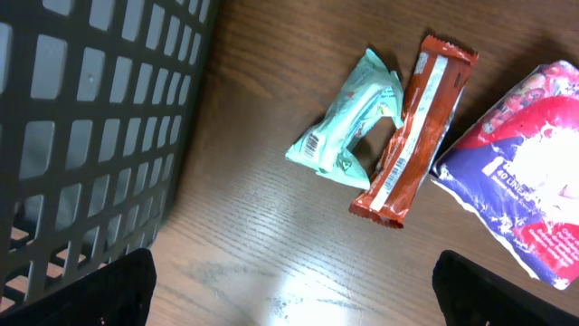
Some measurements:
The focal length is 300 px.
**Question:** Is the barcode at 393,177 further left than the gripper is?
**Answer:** Nope

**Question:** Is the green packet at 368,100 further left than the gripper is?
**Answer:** Nope

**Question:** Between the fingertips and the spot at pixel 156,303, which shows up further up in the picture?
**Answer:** The fingertips

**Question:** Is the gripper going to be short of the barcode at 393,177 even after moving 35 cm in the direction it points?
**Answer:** Nope

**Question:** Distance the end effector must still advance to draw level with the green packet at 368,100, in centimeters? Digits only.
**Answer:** 16.7

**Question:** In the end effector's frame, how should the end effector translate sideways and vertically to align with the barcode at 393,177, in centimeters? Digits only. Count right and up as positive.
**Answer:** (9.0, -5.5)

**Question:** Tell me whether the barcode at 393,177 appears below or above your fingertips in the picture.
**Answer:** Above

